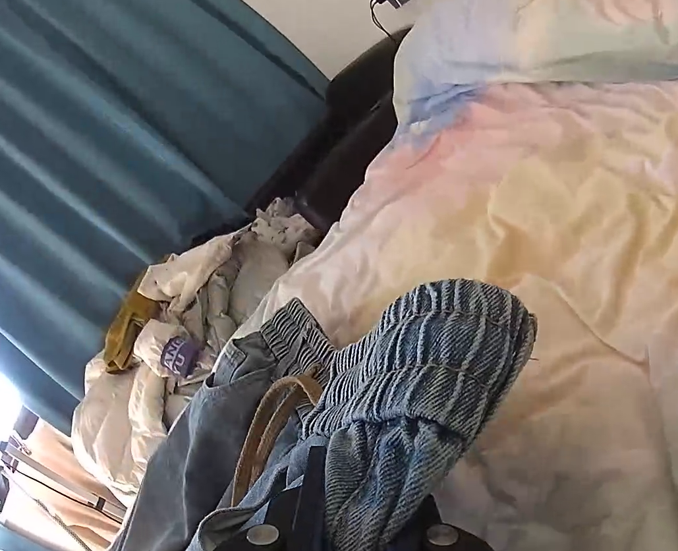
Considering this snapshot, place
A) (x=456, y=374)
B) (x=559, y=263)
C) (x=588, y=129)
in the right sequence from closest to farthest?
1. (x=456, y=374)
2. (x=559, y=263)
3. (x=588, y=129)

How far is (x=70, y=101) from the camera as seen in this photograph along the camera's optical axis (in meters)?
1.16

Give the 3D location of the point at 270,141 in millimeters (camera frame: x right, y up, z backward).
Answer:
(-271, 544, -1547)

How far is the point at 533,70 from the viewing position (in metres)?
0.43

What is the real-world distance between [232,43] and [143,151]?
1.886 ft

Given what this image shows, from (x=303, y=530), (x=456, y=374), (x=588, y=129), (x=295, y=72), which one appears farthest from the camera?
(x=295, y=72)

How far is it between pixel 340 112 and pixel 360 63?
267 mm

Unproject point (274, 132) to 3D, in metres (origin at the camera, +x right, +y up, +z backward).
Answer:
(-0.257, 0.584, -1.554)

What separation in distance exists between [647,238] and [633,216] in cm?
2.0

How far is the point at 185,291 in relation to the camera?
979mm

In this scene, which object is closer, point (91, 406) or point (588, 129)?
point (588, 129)

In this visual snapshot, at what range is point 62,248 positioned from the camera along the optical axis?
3.912 ft

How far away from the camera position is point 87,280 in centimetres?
124.5

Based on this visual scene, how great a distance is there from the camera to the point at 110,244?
127.8 cm

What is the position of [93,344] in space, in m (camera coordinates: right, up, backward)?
(-0.890, -0.210, -1.252)

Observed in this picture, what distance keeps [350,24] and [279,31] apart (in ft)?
1.31

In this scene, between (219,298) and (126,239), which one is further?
(126,239)

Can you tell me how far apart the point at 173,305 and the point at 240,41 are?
1.14 metres

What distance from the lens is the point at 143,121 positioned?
49.72 inches

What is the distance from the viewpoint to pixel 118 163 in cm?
127.2

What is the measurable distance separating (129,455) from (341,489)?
104.5cm

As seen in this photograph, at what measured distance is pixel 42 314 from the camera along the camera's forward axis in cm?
115.8
